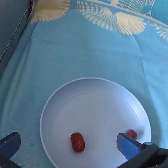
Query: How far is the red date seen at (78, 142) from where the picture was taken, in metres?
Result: 0.225 m.
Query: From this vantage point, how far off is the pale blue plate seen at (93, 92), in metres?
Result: 0.285 m.
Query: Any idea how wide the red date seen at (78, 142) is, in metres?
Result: 0.021 m.
